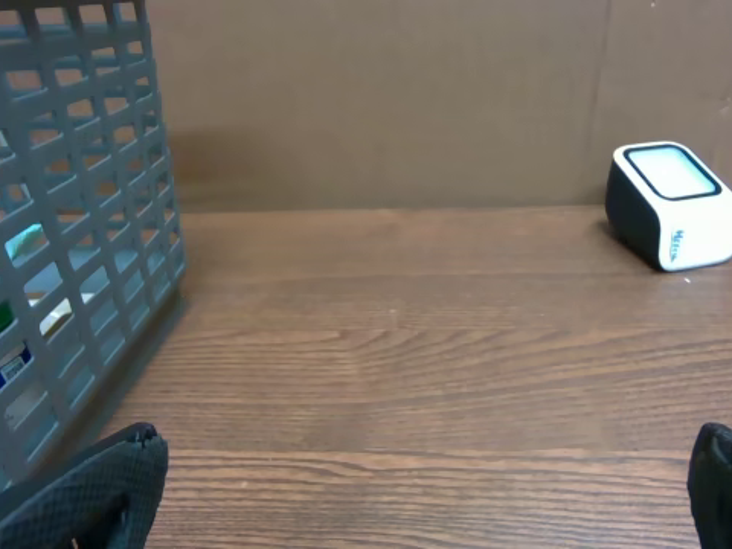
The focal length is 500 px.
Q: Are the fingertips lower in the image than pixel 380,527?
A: no
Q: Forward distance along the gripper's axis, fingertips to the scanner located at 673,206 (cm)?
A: 35.9
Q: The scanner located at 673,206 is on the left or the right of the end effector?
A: right
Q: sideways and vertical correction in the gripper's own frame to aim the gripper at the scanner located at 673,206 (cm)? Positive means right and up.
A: [23.0, -6.8]
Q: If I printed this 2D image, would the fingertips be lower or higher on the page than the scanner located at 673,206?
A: lower
